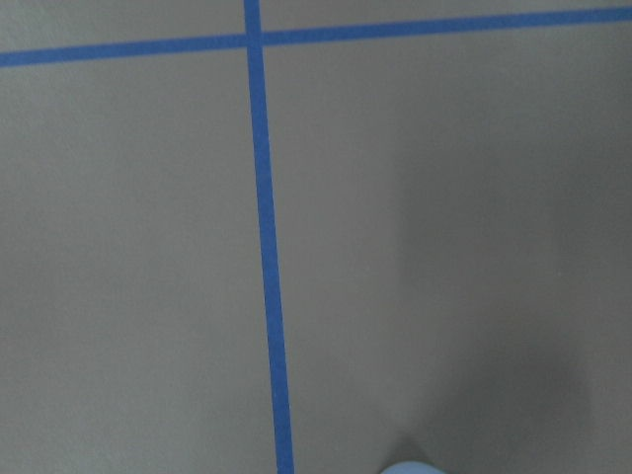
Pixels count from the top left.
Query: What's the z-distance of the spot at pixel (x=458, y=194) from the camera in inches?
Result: Approximately 11.3 inches.
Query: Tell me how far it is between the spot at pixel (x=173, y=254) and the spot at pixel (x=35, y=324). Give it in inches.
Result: About 3.7 inches, straight-line.
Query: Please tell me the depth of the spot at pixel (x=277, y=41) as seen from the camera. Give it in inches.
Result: Close to 11.5 inches.
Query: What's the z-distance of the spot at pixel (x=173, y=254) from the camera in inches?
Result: I'd estimate 11.1 inches.
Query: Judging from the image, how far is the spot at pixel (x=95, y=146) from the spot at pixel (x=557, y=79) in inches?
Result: It's about 11.6 inches.
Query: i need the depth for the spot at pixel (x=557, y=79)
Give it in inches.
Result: Depth: 11.5 inches.
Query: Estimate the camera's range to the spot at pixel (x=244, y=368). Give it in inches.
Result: Its depth is about 10.9 inches.
